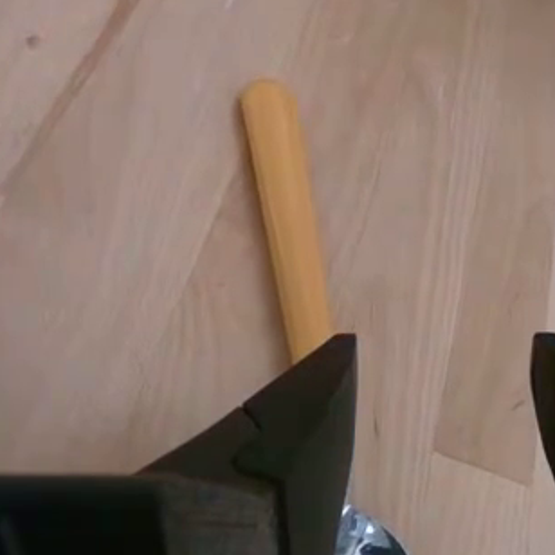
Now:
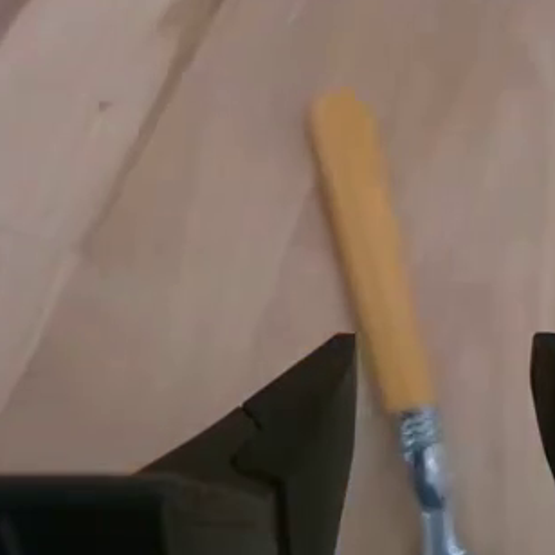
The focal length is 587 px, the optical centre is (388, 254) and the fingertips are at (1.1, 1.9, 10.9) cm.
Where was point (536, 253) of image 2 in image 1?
[418, 254]
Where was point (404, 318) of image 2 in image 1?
[319, 301]
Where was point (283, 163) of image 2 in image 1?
[214, 137]
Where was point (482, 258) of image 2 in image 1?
[377, 256]
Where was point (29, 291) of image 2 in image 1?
out of view
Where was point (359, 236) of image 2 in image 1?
[284, 221]
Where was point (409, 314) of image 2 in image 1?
[322, 299]
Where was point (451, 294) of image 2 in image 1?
[351, 284]
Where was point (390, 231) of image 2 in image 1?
[310, 220]
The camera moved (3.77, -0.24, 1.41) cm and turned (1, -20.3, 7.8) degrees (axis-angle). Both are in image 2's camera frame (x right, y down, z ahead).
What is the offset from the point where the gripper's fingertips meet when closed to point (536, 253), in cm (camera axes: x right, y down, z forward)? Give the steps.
Same point in image 1: (418, 254)
Lens distortion: small
With the camera's turn undone = (418, 254) rotated by (-1, 20.3, -7.8) degrees = (640, 245)
Parallax in x = 640 − 536 = 104 px
Pixels from centre = 640 − 388 = 252 px
Depth = (focal length × move right − pixels from centre × move ahead) ÷ parallax = (587 × 3.77 − 252 × 1.41) ÷ 104 = (2212.99 − 355.32) ÷ 104 = 1857.67 ÷ 104 = 17.9 cm
Right of the camera = (x − centre x) × depth ÷ focal length = (536 − 388) × 17.9 ÷ 587 = 4.5 cm
Down from the camera = (y − centre y) × depth ÷ focal length = (253 − 254) × 17.9 ÷ 587 = 0.0 cm
From the fingertips = (right, down, depth) − fingertips = (4.5, 0.0, 17.9) − (1.1, 1.9, 10.9) = (3.4, -1.9, 7.0) cm
Would the fingertips close on that exact spot? no
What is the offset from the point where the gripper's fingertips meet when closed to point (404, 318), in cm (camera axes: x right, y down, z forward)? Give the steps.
Same point in image 1: (319, 301)
Lens distortion: small
With the camera's turn undone = (319, 301) rotated by (-1, 20.3, -7.8) degrees = (537, 307)
Parallax in x = 537 − 404 = 133 px
Pixels from centre = 537 − 388 = 149 px
Depth = (focal length × move right − pixels from centre × move ahead) ÷ parallax = (587 × 3.77 − 149 × 1.41) ÷ 133 = (2212.99 − 210.09) ÷ 133 = 2002.9 ÷ 133 = 15.1 cm
Right of the camera = (x − centre x) × depth ÷ focal length = (404 − 388) × 15.1 ÷ 587 = 0.4 cm
Down from the camera = (y − centre y) × depth ÷ focal length = (318 − 254) × 15.1 ÷ 587 = 1.6 cm
From the fingertips = (right, down, depth) − fingertips = (0.4, 1.6, 15.1) − (1.1, 1.9, 10.9) = (-0.7, -0.3, 4.2) cm
Would the fingertips close on that exact spot? no
